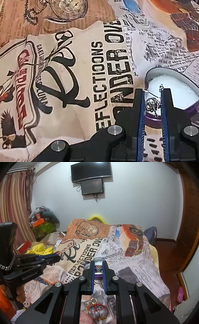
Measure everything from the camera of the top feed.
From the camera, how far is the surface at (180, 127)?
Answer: 8.2 centimeters.
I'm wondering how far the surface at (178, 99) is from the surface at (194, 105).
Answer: 3.0 centimeters.
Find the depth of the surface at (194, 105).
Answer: 24.4 centimeters.
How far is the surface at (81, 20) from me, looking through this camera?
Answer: 51.5 centimeters.
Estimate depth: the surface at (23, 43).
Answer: 47.6 centimeters.
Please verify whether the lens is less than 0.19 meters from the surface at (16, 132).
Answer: No.
